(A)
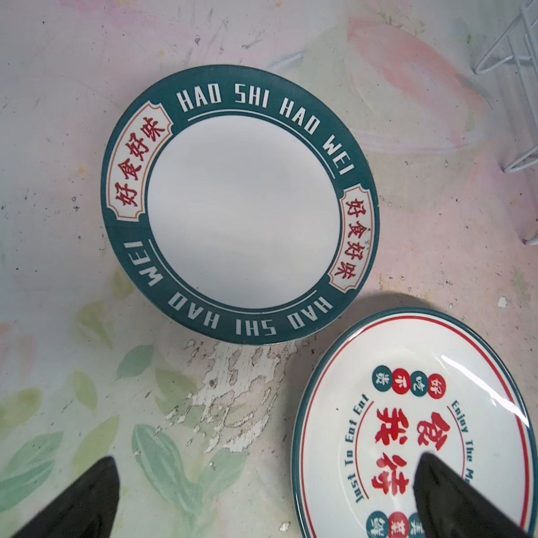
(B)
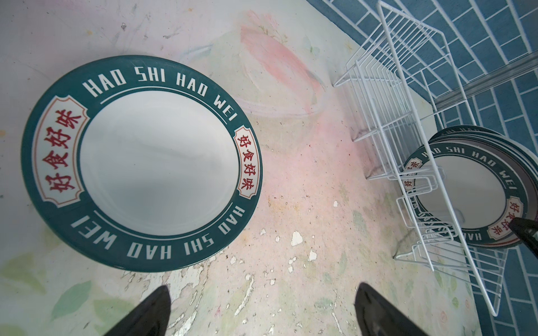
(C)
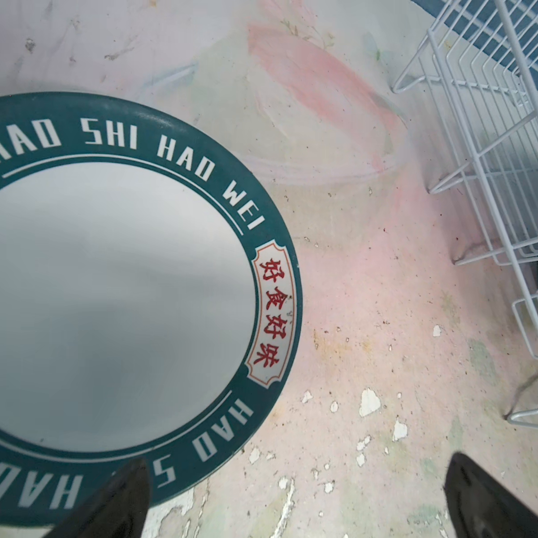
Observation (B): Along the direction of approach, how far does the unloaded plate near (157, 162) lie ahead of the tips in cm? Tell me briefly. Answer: Roughly 10.7cm ahead of the tips.
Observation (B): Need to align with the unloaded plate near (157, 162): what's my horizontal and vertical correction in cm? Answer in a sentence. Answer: It needs 9.7cm to the left and 2.4cm up.
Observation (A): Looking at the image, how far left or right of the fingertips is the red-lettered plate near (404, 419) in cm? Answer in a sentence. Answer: I'd say 11.1cm to the right.
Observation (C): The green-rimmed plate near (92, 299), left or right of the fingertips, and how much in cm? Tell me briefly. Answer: About 9.9cm to the left.
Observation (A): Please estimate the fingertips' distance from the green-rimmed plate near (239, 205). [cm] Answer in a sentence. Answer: The gap is 16.3cm.
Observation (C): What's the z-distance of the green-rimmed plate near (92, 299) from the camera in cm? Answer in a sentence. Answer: The depth is 14.9cm.
